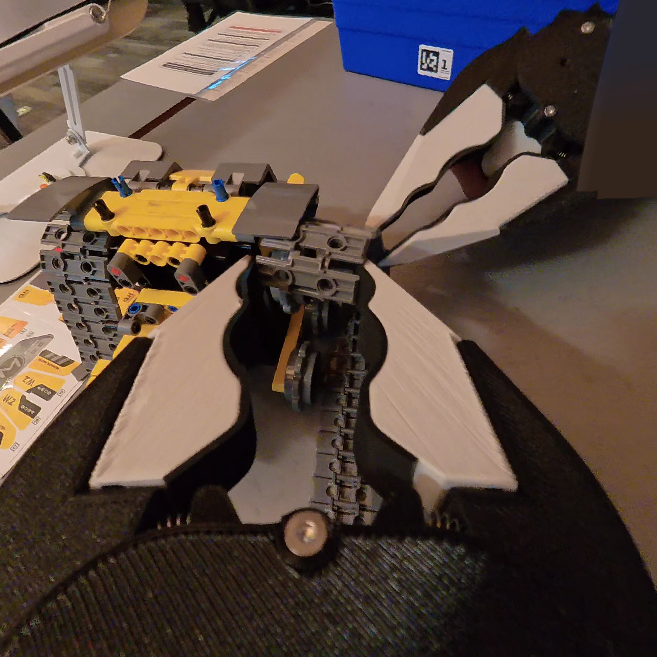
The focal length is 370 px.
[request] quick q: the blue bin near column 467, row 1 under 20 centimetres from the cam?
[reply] No.
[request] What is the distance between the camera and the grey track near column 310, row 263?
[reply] 13.1 centimetres.
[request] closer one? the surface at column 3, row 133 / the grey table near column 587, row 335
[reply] The grey table near column 587, row 335.
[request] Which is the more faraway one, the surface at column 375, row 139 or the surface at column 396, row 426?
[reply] The surface at column 375, row 139.
